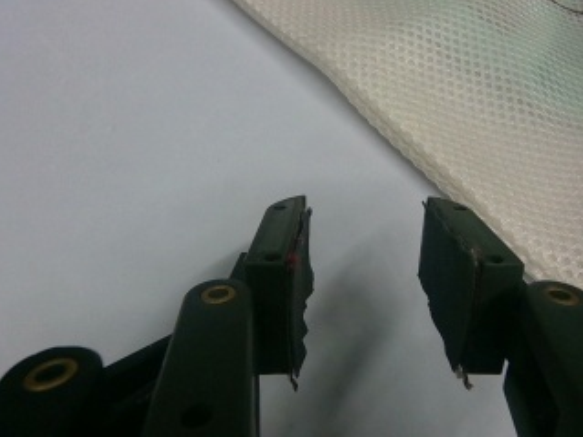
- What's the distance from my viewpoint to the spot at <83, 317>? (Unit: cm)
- It's about 12.2 centimeters away.
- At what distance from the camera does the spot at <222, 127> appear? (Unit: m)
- The camera is 0.159 meters from the spot at <222, 127>.
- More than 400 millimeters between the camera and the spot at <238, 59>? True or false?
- false
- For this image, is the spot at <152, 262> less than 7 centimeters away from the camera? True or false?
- false
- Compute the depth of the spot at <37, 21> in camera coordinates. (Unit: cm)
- I'd estimate 19.1 centimeters.
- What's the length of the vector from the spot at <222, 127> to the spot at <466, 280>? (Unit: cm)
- Roughly 11.6 centimeters in a straight line.
